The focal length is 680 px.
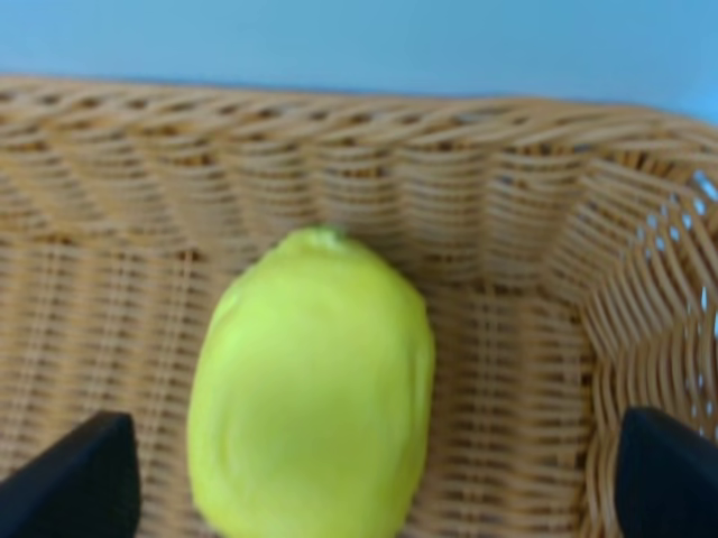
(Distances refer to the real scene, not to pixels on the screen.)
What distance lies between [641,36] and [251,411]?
0.12 metres

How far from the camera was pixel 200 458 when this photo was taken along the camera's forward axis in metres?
0.15

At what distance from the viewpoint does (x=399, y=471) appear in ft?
0.50

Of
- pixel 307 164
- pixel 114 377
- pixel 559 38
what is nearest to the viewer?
pixel 559 38

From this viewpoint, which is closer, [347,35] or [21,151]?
[347,35]

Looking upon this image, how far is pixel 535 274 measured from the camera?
199mm

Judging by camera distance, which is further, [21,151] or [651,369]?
[21,151]

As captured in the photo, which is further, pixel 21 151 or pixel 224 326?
pixel 21 151

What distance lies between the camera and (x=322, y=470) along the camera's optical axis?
149 mm

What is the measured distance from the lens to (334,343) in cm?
15.9

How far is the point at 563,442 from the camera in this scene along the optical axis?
0.646 feet

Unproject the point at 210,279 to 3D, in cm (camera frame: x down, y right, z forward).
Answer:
(0.3, -4.9, 22.1)

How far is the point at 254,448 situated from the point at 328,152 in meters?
0.07

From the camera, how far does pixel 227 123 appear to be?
172 millimetres

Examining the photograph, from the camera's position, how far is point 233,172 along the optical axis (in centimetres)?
18.5

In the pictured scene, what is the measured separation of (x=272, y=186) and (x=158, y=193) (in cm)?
3.6

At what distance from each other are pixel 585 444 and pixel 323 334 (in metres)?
0.09

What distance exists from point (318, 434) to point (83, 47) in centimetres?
12.1

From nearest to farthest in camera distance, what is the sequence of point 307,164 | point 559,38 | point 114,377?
1. point 559,38
2. point 307,164
3. point 114,377

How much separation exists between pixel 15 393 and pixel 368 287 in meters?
0.13

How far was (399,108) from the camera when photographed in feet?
0.54

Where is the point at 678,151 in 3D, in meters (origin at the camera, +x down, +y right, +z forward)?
(-0.026, 0.069, 0.152)

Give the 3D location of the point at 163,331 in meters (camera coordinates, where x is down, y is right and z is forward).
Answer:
(0.019, -0.064, 0.221)
